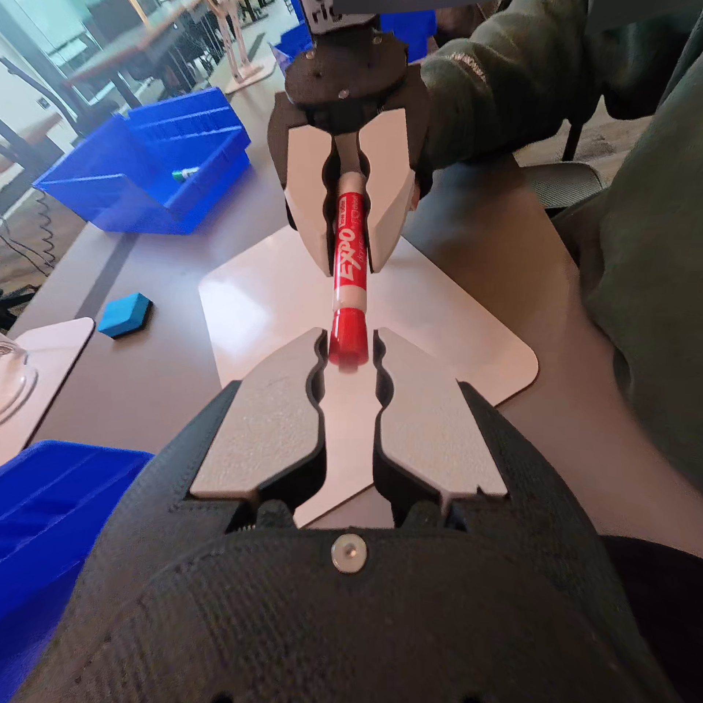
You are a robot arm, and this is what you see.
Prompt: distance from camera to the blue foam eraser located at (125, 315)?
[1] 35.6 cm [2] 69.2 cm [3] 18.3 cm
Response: 1

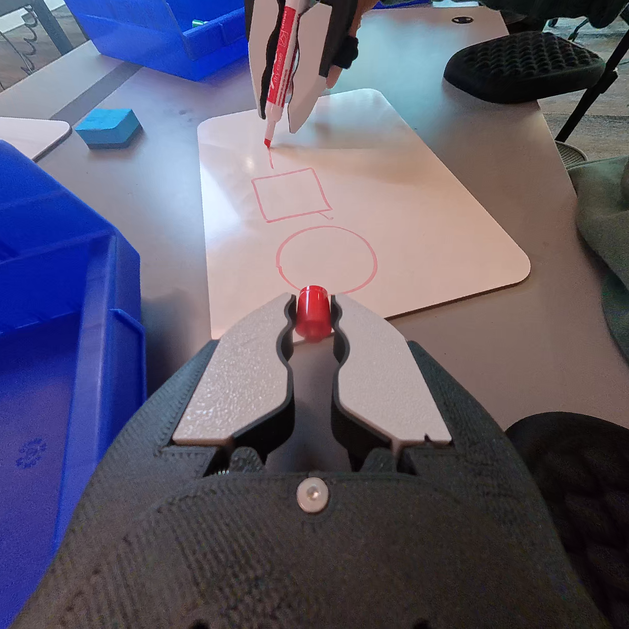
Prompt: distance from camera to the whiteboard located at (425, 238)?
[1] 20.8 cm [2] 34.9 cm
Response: 1

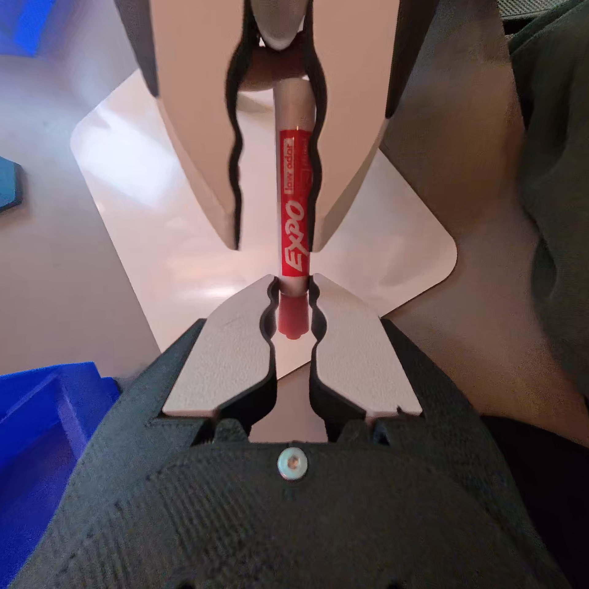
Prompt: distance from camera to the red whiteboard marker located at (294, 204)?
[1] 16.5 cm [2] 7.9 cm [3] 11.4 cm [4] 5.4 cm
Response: 3

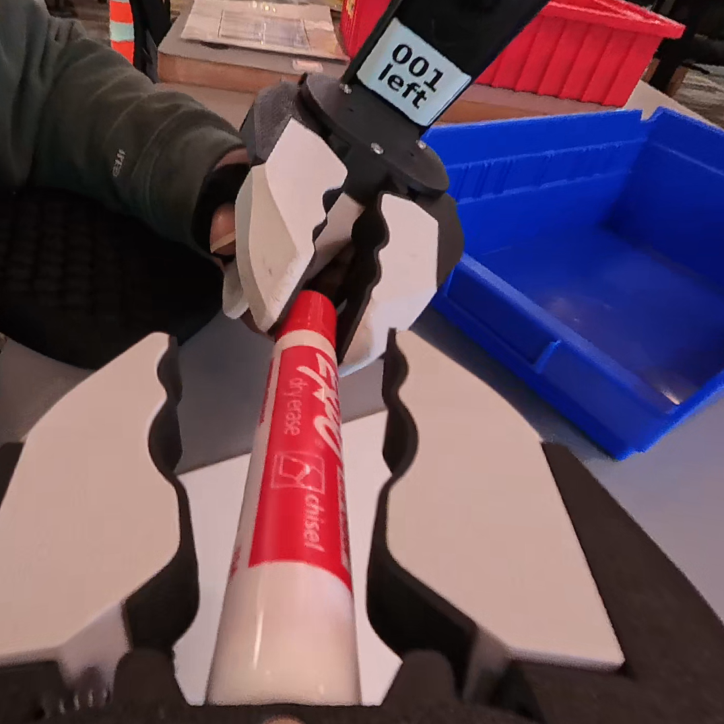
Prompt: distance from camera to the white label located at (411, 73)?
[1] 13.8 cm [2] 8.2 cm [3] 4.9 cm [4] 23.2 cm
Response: 4

